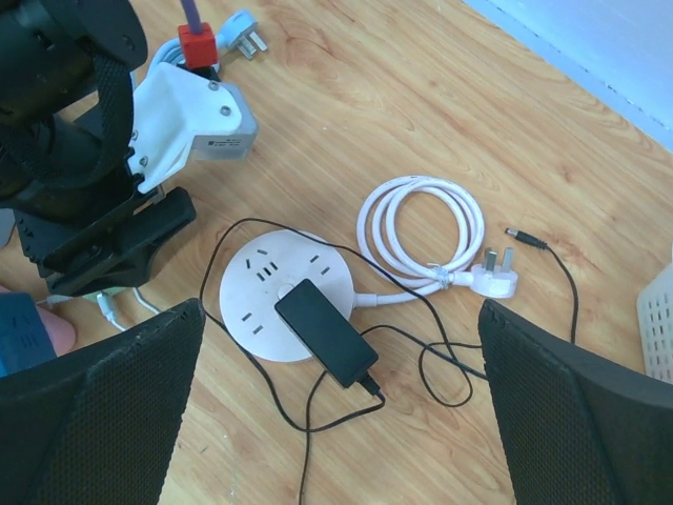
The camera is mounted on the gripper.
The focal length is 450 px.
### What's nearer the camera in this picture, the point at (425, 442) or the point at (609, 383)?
the point at (609, 383)

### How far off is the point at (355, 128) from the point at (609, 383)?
~14 inches

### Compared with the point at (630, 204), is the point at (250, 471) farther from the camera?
no

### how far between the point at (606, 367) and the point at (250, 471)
~12 inches

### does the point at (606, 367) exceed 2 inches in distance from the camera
yes

